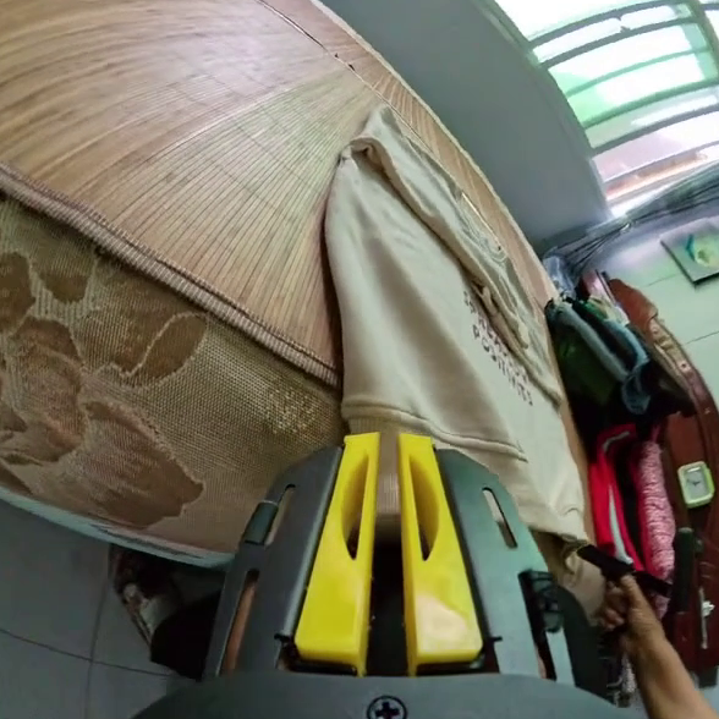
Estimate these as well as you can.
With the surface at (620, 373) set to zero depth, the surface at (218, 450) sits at -773 mm.
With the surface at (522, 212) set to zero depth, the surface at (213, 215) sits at -2095 mm.
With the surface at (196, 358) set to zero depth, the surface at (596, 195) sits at 1950 mm.
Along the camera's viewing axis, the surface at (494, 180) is 2141 mm out.
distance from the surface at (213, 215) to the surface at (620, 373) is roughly 1203 mm
